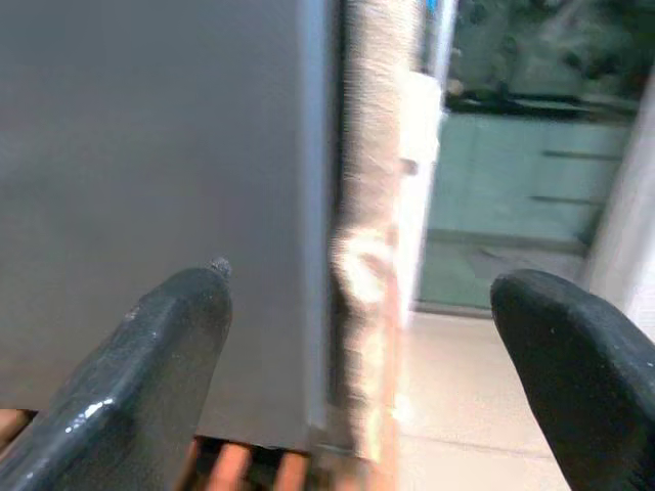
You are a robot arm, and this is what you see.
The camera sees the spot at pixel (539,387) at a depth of 0.080 m.
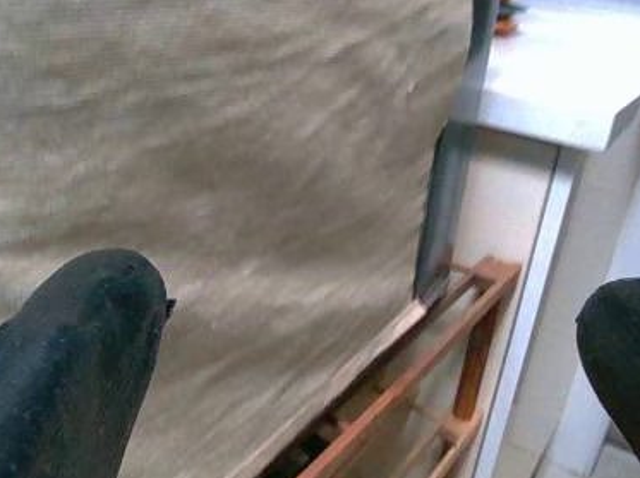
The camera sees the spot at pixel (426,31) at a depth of 0.374 m.
